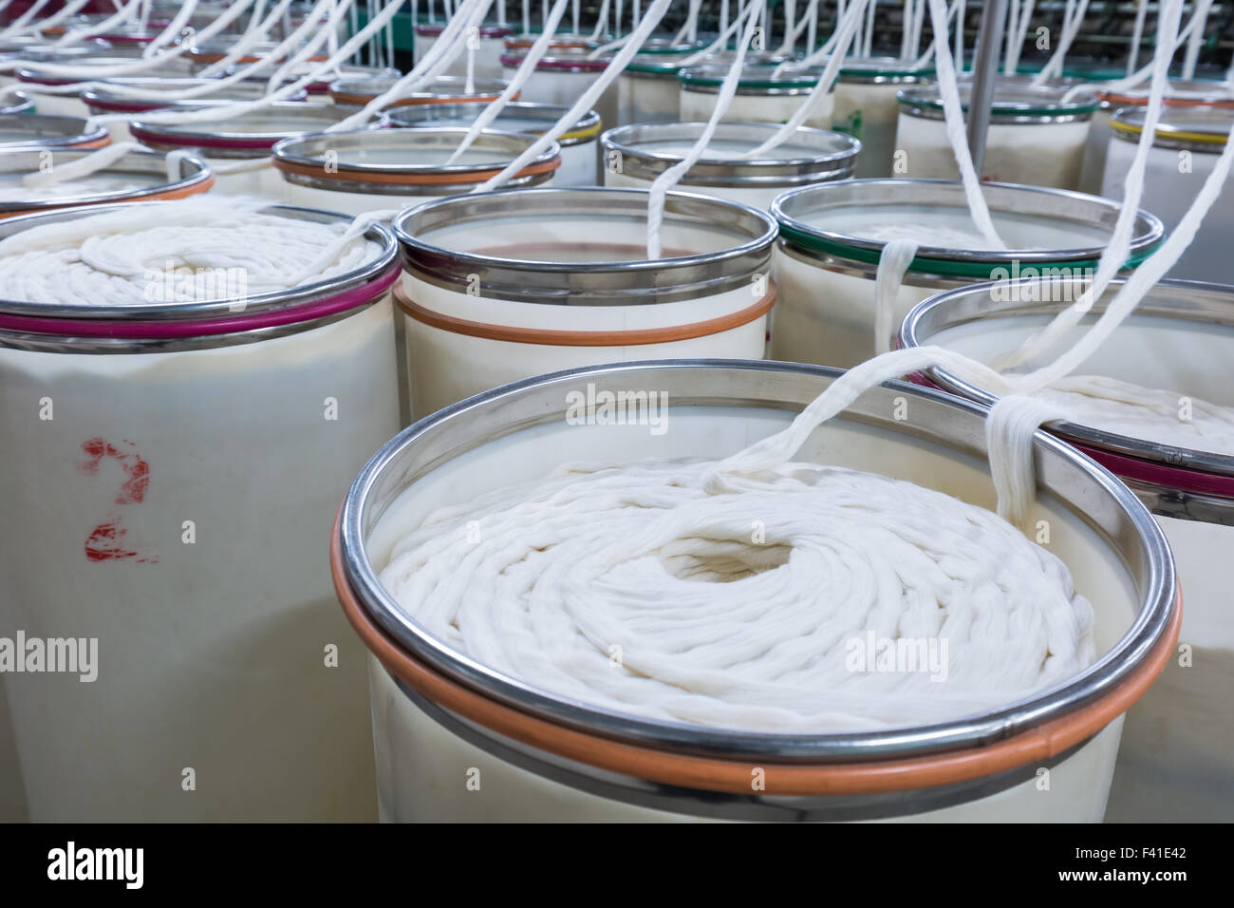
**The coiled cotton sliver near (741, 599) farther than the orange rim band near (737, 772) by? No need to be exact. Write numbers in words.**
Twenty-eight centimetres.

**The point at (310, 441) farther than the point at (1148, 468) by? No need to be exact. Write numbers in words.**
Twenty-six centimetres.

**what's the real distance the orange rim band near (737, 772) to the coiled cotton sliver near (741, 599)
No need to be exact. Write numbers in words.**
Twenty-nine centimetres.

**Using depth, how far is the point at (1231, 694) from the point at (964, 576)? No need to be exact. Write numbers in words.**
Twenty-three centimetres.

